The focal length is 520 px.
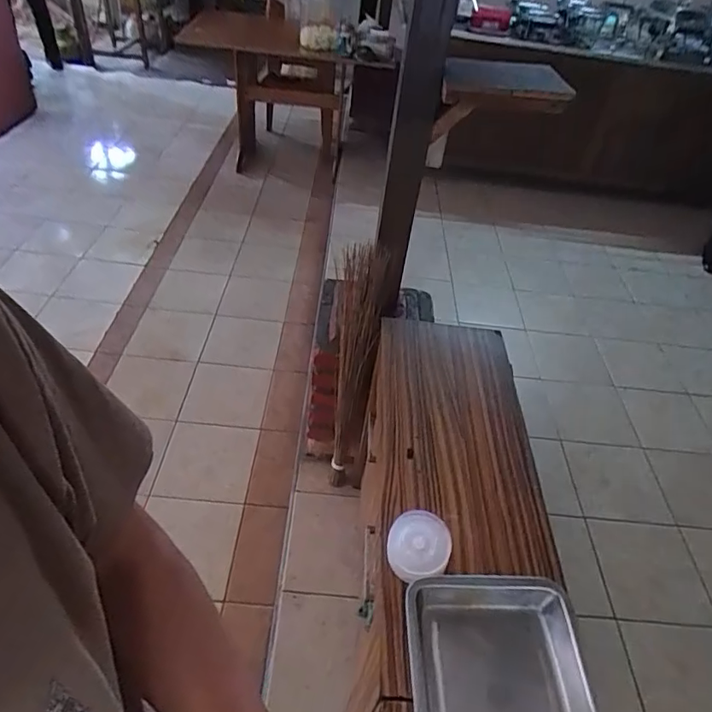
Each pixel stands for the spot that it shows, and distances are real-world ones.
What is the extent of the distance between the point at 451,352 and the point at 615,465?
0.954m

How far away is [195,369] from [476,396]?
50.75 inches

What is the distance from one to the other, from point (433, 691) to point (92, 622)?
548 millimetres

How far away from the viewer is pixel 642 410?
6.396ft

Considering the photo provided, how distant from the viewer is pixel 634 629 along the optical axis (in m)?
1.377

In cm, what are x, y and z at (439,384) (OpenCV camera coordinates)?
(17.5, 6.0, 110.0)

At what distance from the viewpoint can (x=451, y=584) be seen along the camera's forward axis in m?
0.765

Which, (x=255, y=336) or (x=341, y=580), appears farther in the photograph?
(x=255, y=336)

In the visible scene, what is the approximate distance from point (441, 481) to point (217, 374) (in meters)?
1.287

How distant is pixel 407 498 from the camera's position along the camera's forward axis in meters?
0.943

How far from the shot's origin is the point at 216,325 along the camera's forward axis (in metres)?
2.194

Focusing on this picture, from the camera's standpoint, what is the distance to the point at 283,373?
201.2 cm

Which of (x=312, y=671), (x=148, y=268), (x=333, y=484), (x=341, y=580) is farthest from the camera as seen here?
(x=148, y=268)

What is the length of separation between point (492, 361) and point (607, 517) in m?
0.768

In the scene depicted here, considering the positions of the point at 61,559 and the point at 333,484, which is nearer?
the point at 61,559

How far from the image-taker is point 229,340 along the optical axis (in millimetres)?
2168

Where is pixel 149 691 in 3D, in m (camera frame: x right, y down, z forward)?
(-0.159, 0.258, 0.402)

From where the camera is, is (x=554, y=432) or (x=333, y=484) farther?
(x=554, y=432)

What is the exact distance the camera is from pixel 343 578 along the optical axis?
53.91 inches

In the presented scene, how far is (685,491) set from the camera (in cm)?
171.5

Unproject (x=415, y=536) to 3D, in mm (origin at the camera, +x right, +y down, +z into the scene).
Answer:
(90, 274, 793)

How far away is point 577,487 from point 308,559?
873mm

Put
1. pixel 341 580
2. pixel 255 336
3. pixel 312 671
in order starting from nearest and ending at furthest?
pixel 312 671 → pixel 341 580 → pixel 255 336
